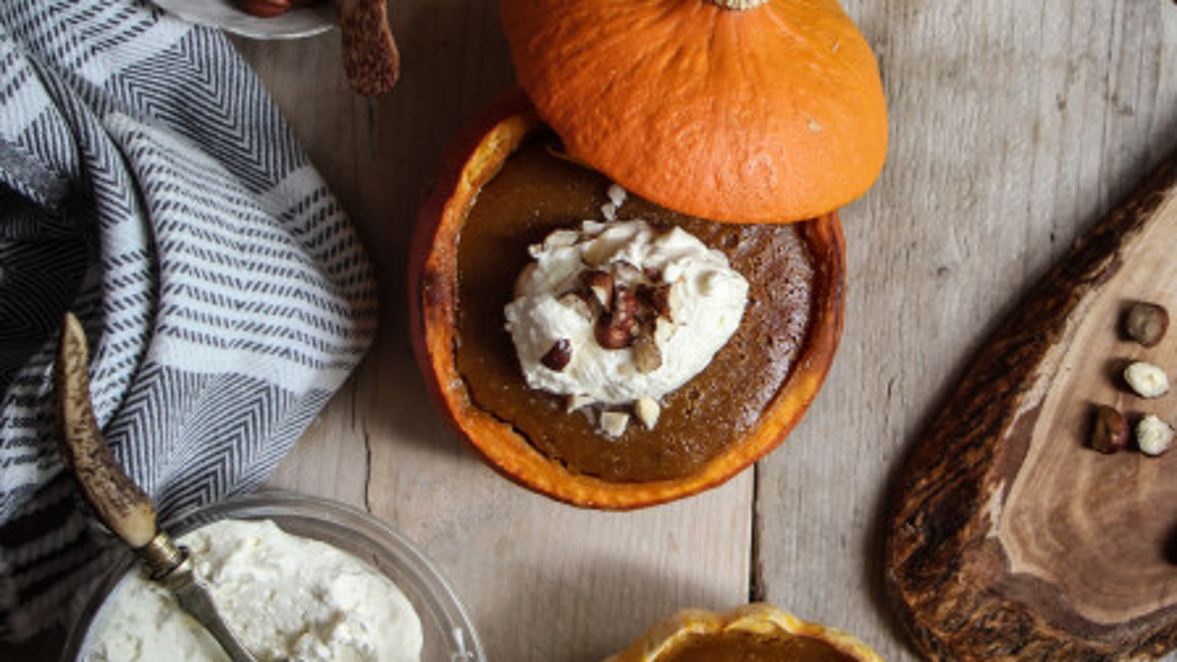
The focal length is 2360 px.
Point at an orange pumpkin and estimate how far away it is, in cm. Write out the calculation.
Position in the image: (500, 434)
Endpoints: (411, 250), (789, 429)
Span in pixels = sqrt((789 - 411)^2 + (429 - 250)^2) = 418 px
Real span ≈ 13.0 cm
Distance from the camera = focal length * real span / span in pixels = 2360 * 13.0 / 418 = 73.4 cm
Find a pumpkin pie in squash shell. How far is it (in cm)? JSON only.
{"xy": [673, 198], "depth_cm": 71.0}
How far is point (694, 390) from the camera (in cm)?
74.0
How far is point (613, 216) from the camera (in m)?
0.740
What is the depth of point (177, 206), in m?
0.738
